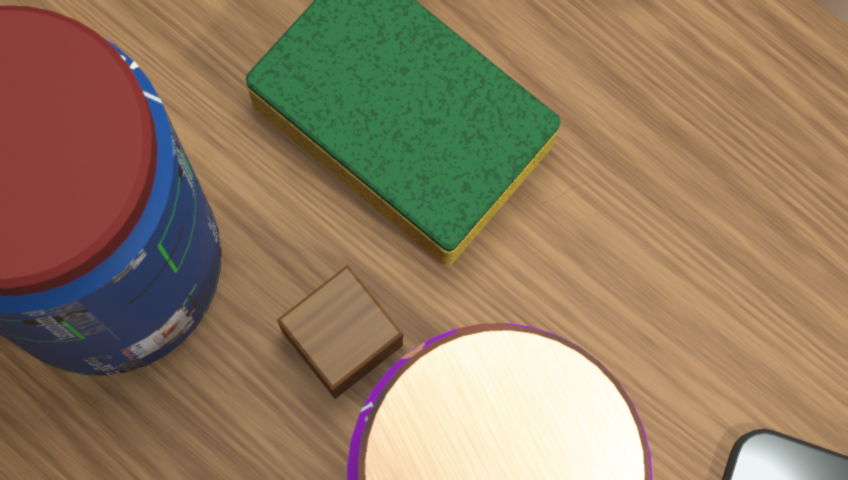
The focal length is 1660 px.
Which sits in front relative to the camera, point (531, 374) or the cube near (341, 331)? point (531, 374)
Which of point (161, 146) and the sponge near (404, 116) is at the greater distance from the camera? the sponge near (404, 116)
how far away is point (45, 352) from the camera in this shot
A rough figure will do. approximately 20 in
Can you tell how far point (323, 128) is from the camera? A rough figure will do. approximately 21 in
